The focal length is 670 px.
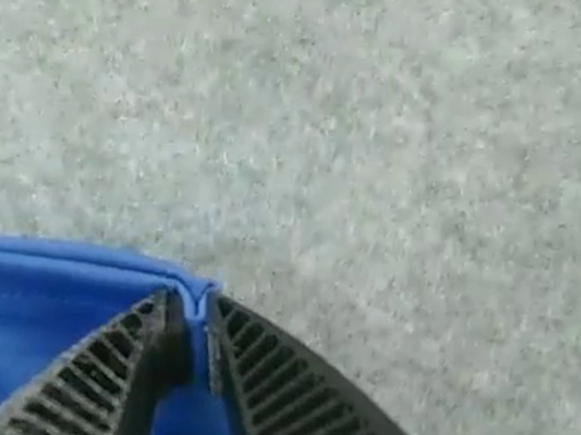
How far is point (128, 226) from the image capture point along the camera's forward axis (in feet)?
0.552

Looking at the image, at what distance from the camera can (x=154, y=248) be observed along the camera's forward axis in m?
0.168

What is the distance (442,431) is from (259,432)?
8.9 cm

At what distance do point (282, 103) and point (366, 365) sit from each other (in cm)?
7.5

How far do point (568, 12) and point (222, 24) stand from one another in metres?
0.115

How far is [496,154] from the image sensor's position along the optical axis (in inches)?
7.99

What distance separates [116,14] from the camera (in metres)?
0.185

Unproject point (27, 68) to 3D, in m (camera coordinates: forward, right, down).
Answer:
(0.174, -0.069, -0.039)

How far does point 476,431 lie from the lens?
176 millimetres

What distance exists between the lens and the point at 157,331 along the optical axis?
0.123m

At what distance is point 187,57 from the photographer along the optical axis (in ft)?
0.613

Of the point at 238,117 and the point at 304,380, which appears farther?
the point at 238,117

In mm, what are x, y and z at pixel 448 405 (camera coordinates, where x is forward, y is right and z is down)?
(176, 41, 49)

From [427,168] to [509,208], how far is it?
27 millimetres

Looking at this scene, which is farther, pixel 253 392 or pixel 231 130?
pixel 231 130

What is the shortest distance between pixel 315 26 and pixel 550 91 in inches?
3.00

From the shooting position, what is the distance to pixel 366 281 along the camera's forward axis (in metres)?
0.180

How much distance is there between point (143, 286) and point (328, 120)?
0.077 meters

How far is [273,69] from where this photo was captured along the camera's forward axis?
0.192 meters

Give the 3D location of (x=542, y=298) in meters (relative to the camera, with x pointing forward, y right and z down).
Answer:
(0.193, 0.070, 0.023)
